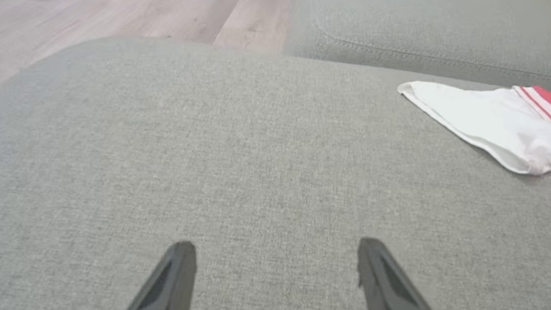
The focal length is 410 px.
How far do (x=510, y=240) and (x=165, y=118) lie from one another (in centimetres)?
21.4

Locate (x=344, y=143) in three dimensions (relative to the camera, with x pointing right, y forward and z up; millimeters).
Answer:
(43, 263, 7)

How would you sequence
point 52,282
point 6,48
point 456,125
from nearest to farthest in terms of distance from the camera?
point 52,282, point 456,125, point 6,48

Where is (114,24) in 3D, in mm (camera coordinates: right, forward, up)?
(-530, 1421, 424)

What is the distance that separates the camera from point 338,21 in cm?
60.0

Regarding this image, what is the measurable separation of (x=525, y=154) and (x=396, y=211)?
0.104 meters

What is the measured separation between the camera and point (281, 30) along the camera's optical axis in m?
1.561

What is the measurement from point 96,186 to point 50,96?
0.399ft

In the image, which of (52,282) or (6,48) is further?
(6,48)

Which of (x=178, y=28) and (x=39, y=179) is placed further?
(x=178, y=28)

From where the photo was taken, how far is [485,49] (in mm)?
564

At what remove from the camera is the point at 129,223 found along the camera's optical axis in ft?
0.636

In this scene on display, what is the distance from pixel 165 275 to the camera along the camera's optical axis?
8.8 centimetres

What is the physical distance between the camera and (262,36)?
149.6cm

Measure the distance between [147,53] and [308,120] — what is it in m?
0.174

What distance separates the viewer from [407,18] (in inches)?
23.32

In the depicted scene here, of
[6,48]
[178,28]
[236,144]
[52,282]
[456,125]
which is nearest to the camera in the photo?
[52,282]

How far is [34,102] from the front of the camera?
0.292 meters

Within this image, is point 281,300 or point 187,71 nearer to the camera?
point 281,300

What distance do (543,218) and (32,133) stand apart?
0.301 m

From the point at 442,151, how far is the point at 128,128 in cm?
19.9

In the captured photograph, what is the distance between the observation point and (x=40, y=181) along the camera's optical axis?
216 mm

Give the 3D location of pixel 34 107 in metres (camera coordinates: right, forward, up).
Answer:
(-0.164, 0.285, 0.032)
